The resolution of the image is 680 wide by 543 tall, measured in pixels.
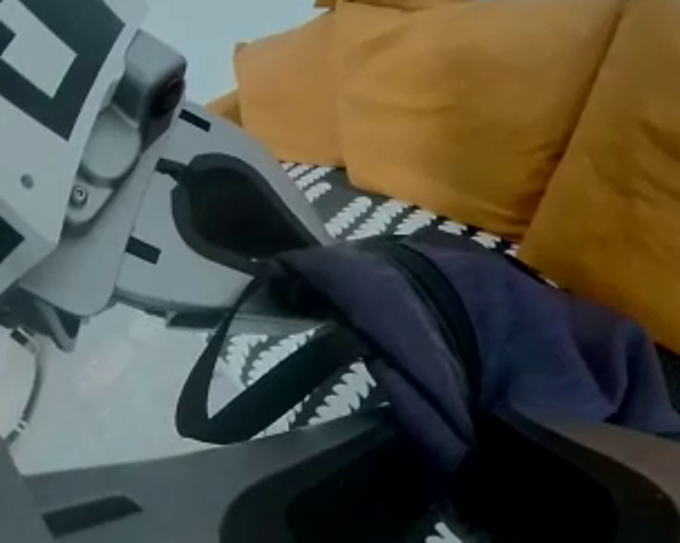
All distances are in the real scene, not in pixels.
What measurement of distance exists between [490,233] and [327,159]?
42.9 cm

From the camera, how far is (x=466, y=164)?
0.434m

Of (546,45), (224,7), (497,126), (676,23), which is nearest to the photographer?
(676,23)

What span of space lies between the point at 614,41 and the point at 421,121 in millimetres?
283

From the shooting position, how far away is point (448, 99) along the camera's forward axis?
398 mm

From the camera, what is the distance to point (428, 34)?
0.376 m

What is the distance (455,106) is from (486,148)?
72mm

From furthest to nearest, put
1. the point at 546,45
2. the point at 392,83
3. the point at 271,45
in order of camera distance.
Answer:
the point at 271,45, the point at 392,83, the point at 546,45

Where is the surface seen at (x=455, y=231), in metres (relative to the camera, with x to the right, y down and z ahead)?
(0.177, -0.063, 0.506)

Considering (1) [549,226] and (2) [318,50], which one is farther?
(2) [318,50]

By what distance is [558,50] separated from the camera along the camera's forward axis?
26.5 cm

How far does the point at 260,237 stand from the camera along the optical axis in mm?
181

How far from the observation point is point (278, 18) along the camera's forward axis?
872mm

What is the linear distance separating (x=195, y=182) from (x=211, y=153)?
0.047 ft

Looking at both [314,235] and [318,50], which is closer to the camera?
[314,235]

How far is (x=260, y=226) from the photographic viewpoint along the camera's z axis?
178 mm

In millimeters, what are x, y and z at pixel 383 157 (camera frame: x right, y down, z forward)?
(67, -193, 558)

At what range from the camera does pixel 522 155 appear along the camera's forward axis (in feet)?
1.168

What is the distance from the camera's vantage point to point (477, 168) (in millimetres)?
423

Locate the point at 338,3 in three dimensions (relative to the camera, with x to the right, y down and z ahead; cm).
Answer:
(-3.8, -47.1, 51.9)

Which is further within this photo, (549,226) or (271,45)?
(271,45)

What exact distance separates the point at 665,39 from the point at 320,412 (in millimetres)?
530

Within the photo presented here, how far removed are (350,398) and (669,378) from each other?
363 mm
